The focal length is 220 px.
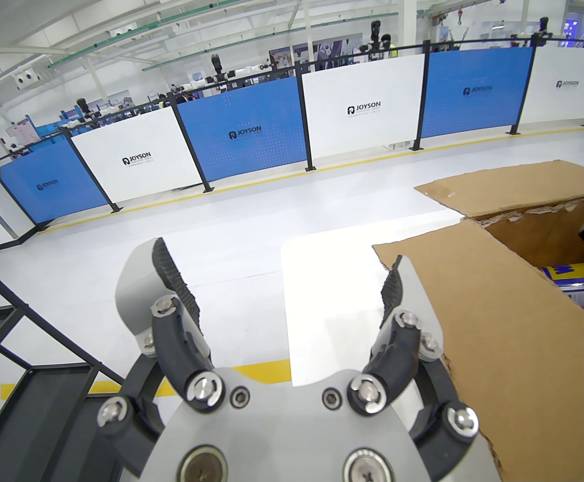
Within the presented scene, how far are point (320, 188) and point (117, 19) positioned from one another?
7143 mm

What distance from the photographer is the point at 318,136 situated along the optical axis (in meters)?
2.664

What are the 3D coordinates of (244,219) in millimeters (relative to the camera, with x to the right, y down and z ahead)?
(-381, -262, 2112)

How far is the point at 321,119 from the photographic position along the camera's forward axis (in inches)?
100.56

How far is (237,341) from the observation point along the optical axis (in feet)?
3.657

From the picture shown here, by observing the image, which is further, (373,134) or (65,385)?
(373,134)

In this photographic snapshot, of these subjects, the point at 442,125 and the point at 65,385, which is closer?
the point at 65,385

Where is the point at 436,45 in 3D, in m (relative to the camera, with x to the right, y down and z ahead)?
(1.701, -2.246, 2.228)

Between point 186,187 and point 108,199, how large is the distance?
1057 millimetres

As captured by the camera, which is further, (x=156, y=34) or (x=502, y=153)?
(x=156, y=34)

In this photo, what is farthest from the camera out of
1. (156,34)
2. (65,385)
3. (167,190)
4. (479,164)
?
(156,34)

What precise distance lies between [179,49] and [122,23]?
147.0 centimetres

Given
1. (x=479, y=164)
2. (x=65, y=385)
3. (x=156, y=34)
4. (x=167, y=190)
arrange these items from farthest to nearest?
(x=156, y=34), (x=167, y=190), (x=479, y=164), (x=65, y=385)

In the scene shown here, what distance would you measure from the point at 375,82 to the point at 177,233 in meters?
2.686

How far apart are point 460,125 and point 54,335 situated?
4.042 m

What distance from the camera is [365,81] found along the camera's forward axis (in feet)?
7.693

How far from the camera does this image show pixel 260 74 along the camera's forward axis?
2.441 m

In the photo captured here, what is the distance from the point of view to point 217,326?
3.960 ft

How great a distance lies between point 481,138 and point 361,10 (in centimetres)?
633.7

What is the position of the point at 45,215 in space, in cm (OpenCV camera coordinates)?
(-348.6, -46.0, 295.9)

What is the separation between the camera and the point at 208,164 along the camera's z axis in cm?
277.1

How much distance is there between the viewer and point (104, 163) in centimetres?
265.9

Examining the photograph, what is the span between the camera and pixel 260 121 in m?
2.530
